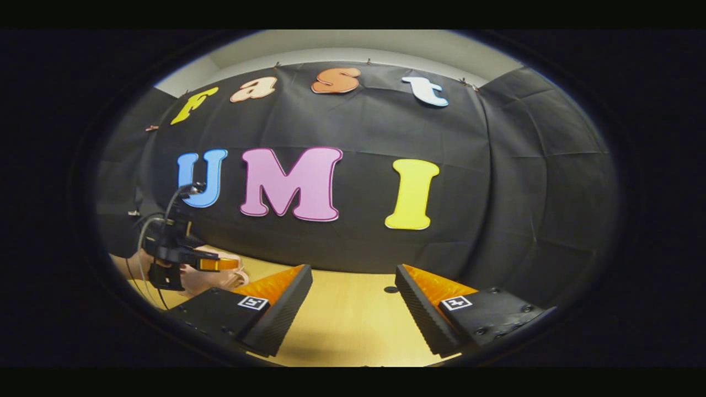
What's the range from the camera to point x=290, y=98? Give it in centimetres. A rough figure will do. 44
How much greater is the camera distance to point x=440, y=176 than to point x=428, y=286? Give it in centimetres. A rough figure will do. 44
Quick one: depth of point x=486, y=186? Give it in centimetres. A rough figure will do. 54
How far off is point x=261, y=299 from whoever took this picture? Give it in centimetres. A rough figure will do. 7
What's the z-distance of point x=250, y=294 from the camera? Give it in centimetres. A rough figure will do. 8
